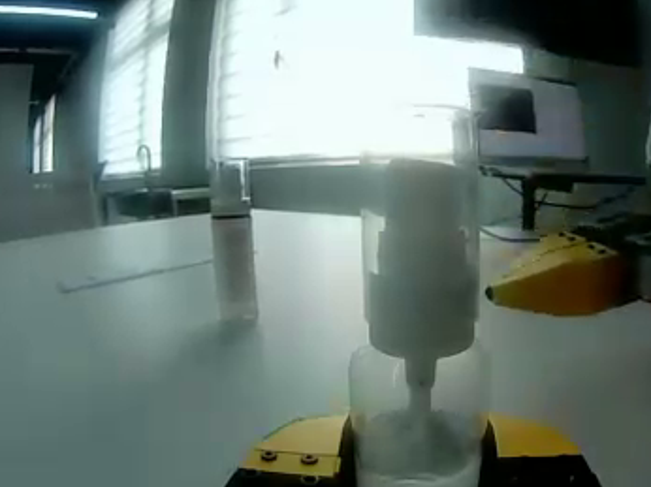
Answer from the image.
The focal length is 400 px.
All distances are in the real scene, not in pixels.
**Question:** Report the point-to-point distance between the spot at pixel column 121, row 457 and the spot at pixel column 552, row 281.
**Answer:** Approx. 19.4 centimetres

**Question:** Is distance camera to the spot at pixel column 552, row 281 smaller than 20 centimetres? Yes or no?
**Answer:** Yes

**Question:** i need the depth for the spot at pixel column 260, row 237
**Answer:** Approx. 70.5 centimetres

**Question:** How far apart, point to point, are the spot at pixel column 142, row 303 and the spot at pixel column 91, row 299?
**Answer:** Approx. 6.7 centimetres

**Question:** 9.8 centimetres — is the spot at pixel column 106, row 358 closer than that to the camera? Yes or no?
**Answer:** No

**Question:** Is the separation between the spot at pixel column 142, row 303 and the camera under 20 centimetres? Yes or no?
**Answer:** No

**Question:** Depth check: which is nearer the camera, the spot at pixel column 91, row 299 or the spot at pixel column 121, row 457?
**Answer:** The spot at pixel column 121, row 457

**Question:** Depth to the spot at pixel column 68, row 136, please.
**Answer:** Approx. 415.6 centimetres

